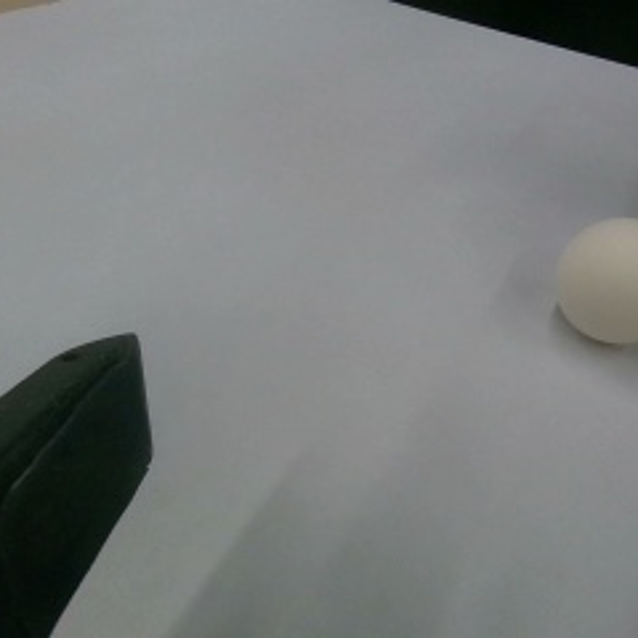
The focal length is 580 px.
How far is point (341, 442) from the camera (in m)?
0.156
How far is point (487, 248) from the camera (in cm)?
22.8
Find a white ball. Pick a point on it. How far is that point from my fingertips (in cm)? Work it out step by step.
Where the fingertips would meet: at (405, 357), depth ≈ 11.4 cm
White ball: at (623, 261), depth ≈ 16.9 cm
Ahead = object depth - fingertip depth = 16.9 - 11.4 = 5.5 cm
Right of the fingertips ≈ 6.9 cm
Down from the fingertips ≈ -2.4 cm
Straight-line distance = sqrt(ahead^2 + right^2 + down^2) = sqrt(5.5^2 + 6.9^2 + (-2.4)^2) = 9.1 cm
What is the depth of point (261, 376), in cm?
16.9
